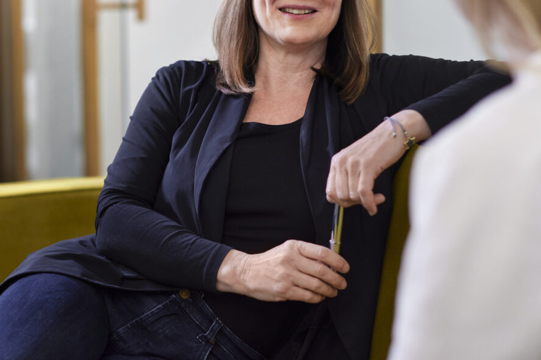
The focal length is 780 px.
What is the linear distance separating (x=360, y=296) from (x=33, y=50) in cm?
348

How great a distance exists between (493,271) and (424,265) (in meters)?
0.05

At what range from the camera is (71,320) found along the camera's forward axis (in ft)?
4.12

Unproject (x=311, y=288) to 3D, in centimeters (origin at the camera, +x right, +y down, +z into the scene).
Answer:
(6, 17, 124)

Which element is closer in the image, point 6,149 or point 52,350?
point 52,350

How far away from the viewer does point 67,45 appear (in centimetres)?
384

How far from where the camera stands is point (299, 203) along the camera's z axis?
4.47ft

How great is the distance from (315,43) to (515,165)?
1.02 metres

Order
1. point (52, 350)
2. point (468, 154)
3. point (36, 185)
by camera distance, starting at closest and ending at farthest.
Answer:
point (468, 154) → point (52, 350) → point (36, 185)

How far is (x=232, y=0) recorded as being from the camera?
156 cm

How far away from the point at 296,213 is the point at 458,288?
0.83 meters

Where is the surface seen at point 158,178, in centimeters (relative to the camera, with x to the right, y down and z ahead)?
(-22, 0, 150)

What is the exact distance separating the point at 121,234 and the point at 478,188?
954 millimetres

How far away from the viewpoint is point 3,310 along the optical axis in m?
1.29

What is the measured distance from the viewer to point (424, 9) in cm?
177

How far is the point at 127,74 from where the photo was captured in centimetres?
323

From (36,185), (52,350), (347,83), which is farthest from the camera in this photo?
(36,185)

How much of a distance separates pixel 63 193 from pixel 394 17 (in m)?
0.92

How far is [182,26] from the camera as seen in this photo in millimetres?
2823

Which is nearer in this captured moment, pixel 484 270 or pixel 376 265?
pixel 484 270

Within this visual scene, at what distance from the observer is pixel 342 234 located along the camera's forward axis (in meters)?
1.32

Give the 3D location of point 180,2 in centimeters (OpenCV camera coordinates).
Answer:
(-34, -66, 284)

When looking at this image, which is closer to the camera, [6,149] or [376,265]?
[376,265]
